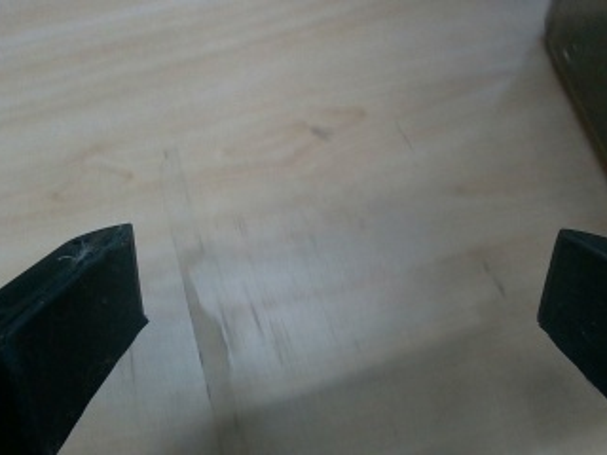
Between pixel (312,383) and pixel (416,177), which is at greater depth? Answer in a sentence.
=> My answer is pixel (416,177).
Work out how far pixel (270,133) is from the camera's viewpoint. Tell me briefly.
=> Approximately 17.4 cm.
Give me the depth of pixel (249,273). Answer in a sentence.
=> Pixel (249,273) sits about 14.2 cm away.
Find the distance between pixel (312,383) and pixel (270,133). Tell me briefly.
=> About 10.2 cm.
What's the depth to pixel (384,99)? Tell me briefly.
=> About 18.0 cm.
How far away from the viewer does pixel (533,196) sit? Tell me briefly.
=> About 15.2 cm.
